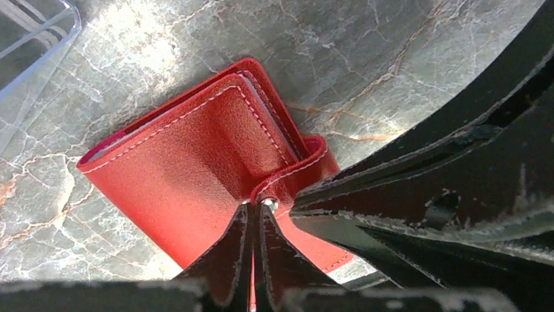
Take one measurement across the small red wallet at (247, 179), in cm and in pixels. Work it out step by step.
Actual size ≈ 7.5 cm
Endpoints: (165, 251), (300, 135)
Size in pixels = √((300 − 165)² + (251 − 135)²) = 178 px
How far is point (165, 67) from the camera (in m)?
0.138
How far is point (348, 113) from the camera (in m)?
0.153
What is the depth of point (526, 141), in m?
0.056
